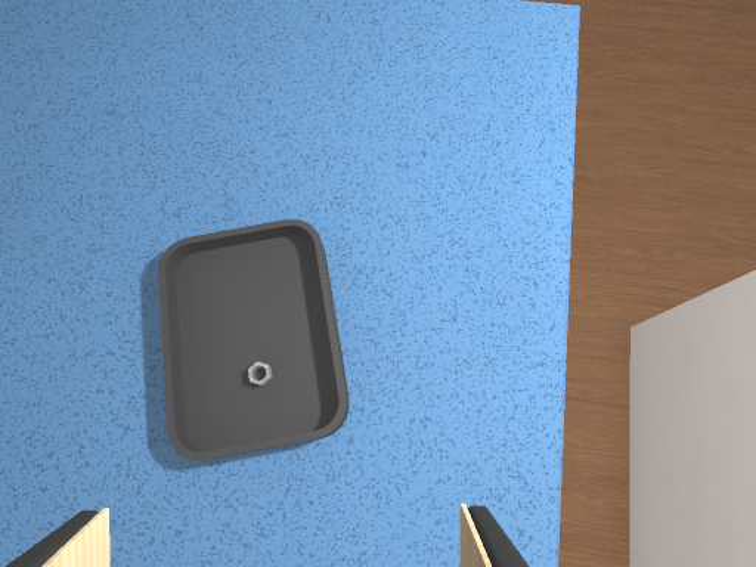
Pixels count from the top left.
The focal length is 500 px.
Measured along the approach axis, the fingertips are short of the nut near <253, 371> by 124 mm.
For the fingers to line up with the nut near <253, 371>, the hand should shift 35 mm to the left.
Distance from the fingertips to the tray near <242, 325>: 145 mm.
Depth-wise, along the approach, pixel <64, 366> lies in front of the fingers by 137 mm.
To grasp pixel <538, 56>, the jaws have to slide right.
